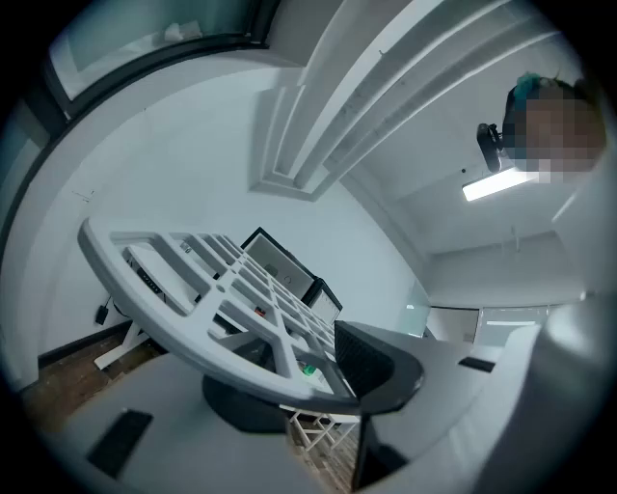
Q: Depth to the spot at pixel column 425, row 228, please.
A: 2.24 m
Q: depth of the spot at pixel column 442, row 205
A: 1.73 m
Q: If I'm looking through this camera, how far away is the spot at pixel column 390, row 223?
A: 2.15 m
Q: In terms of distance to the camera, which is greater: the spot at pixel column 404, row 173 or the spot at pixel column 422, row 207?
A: the spot at pixel column 422, row 207
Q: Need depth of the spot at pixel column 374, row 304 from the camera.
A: 1.55 m
